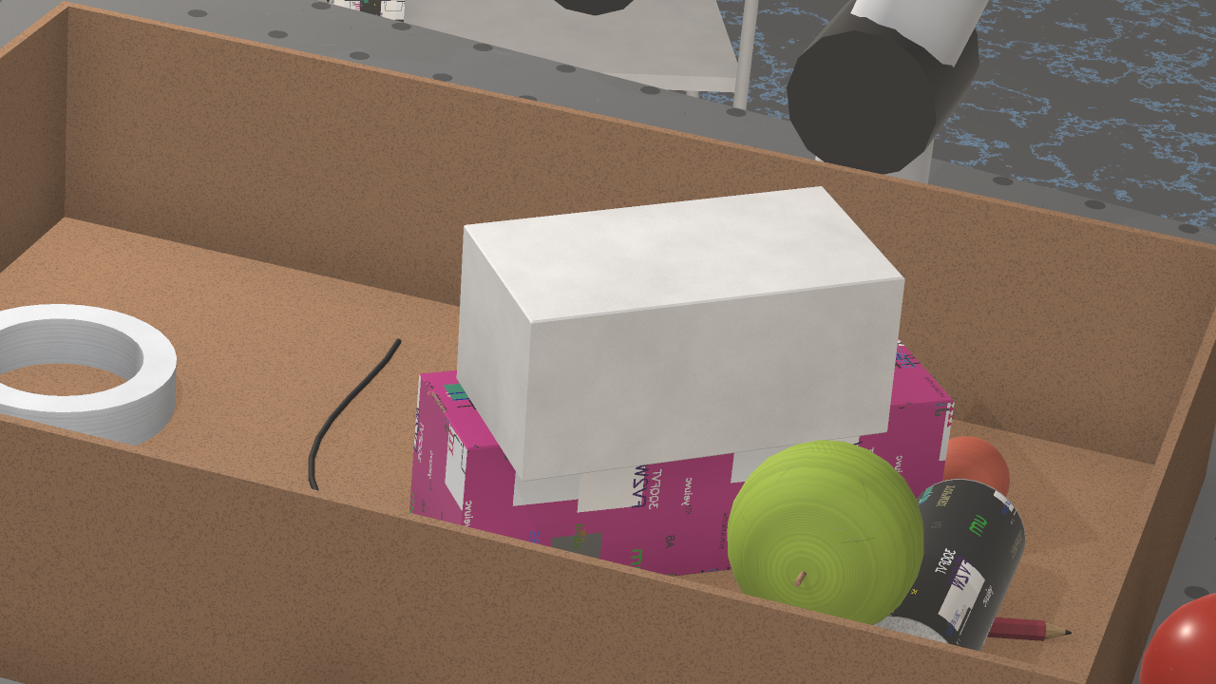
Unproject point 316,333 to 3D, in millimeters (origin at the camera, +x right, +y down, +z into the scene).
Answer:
(-143, -4, 1718)

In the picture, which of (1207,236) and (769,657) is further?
(1207,236)

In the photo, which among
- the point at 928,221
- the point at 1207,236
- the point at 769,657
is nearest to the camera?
the point at 769,657

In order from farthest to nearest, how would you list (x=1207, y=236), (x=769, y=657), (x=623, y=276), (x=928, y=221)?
(x=1207, y=236)
(x=928, y=221)
(x=623, y=276)
(x=769, y=657)

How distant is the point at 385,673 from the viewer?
1.37m

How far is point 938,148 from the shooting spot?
4.14m

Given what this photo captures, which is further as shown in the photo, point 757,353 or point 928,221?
point 928,221

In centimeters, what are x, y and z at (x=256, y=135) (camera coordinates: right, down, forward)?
(-17.5, -10.3, 175.2)

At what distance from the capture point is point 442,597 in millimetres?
1349

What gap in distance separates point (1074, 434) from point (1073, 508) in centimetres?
6.1

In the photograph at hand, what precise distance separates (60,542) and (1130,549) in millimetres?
422

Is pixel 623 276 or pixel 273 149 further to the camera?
pixel 273 149

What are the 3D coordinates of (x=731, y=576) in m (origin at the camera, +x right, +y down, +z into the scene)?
(0.054, 0.103, 1.550)

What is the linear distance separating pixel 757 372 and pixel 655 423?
48 millimetres

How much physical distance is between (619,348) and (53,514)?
0.785ft

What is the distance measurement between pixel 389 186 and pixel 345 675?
0.42 metres

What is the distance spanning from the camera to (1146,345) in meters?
1.65

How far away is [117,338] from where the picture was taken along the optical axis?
1654mm

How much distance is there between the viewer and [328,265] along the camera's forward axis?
5.811 ft

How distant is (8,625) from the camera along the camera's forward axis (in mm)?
1421

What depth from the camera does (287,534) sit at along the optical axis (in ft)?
4.46

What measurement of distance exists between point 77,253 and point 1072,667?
0.57 m

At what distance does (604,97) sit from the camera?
201.4 centimetres
